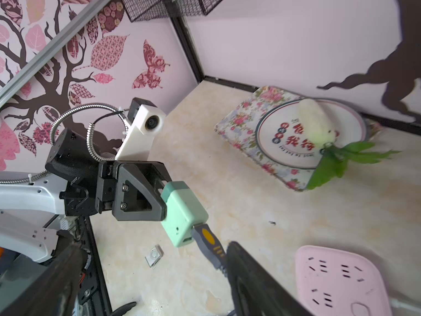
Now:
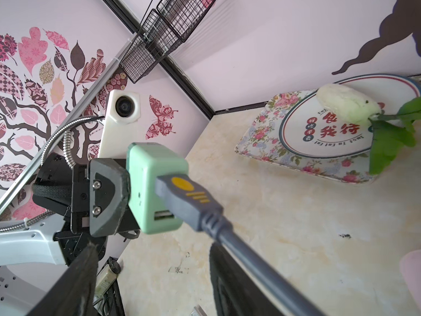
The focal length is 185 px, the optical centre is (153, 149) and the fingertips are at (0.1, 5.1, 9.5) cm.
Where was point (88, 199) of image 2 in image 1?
[114, 193]
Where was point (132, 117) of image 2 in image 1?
[156, 131]
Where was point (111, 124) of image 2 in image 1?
[137, 132]
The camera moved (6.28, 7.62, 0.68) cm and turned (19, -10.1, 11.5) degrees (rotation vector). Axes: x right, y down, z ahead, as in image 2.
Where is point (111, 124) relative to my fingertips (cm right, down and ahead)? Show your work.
Same point in image 1: (137, 132)
Lens distortion: small
With the camera's turn undone = (137, 132) rotated by (-19, 10.1, -11.5) degrees = (173, 194)
Shift in y = 194 - 124 = 70 px
Pixels from centre = 194 - 149 = 45 px
Depth = (focal length * move down - pixels from centre * move ahead) / shift = (185 * 7.62 - 45 * 0.68) / 70 = (1409.7 - 30.6) / 70 = 1379.1 / 70 = 19.7 cm
Right of the camera ≈ -4.4 cm
Down from the camera ≈ -2.5 cm
From the fingertips = (right, down, depth) - fingertips = (-4.4, -2.5, 19.7) - (0.1, 5.1, 9.5) = (-4.5, -7.6, 10.2) cm
Between the fingers? no
